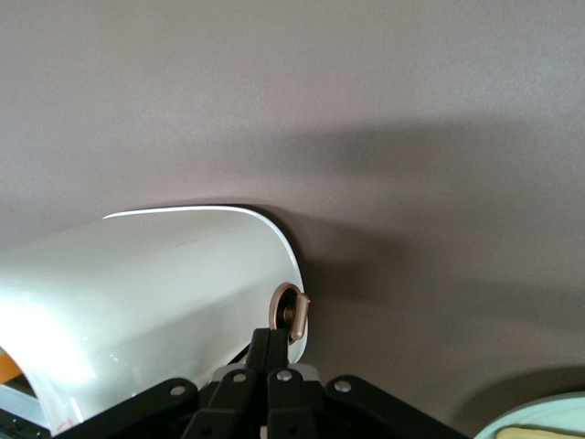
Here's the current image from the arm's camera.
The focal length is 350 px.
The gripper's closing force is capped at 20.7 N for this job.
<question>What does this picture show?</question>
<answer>A black gripper reaches in from the bottom edge near a glossy white, rounded object with a bronze-coloured knob, against a plain greyish surface, with part of a pale green item at the lower right.</answer>
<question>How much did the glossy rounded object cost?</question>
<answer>The photo can't tell us its price.</answer>
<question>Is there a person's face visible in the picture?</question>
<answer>No, there is no face in the picture.</answer>
<question>Is pixel (558, 158) or pixel (71, 283) the nearer one?</question>
<answer>Pixel (71, 283) is nearer the lens.</answer>
<question>How far is the point located at (291, 312) from me, looking through this camera (cm)?</question>
<answer>22.8 centimetres.</answer>
<question>How far off is pixel (168, 170) from whoever took this picture (cm)?</question>
<answer>It's roughly 30.1 centimetres from the lens.</answer>
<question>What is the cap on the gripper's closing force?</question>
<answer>20.7 N</answer>
